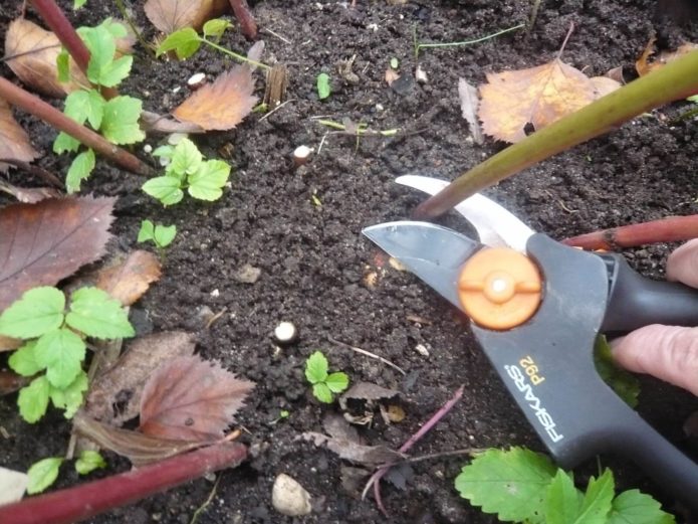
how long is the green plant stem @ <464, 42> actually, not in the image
0.046 m

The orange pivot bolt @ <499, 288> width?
0.028 m

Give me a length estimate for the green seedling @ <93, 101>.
0.065 m

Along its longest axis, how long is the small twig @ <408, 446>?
0.052 m

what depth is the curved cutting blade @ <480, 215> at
0.377 m

